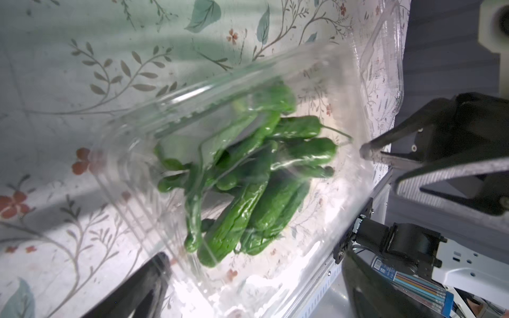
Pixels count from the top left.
Prompt: how much left or right till im lined up with the container at x=246, y=288
Measure in cm. Round it.
Response: Left 1 cm

Prompt: In the robot's wrist image, does the tool tip move up or down to aim at the container at x=246, y=288?
Response: Down

Prompt: How far in the gripper's pointing direction does the container at x=246, y=288 lie beyond the fingertips, in cm? Round it.
Response: 7 cm

